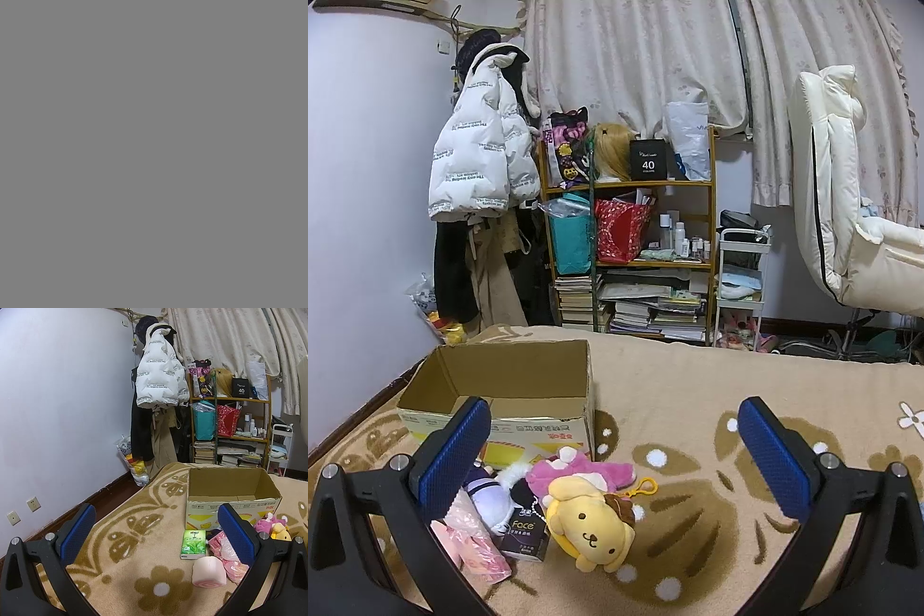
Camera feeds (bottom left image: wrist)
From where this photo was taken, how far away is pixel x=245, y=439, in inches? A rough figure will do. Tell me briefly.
Looking through the camera, pixel x=245, y=439 is about 40in away.
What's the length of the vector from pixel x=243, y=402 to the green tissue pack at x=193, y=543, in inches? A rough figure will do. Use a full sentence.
As the crow flies, pixel x=243, y=402 to the green tissue pack at x=193, y=543 is 54in.
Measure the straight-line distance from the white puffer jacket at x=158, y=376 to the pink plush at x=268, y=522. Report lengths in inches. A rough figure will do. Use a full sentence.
The distance from the white puffer jacket at x=158, y=376 to the pink plush at x=268, y=522 is 38in.
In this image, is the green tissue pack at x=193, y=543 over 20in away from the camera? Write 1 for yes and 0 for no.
0
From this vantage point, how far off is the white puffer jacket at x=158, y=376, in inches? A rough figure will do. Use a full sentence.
The distance from the camera to the white puffer jacket at x=158, y=376 is 34in.
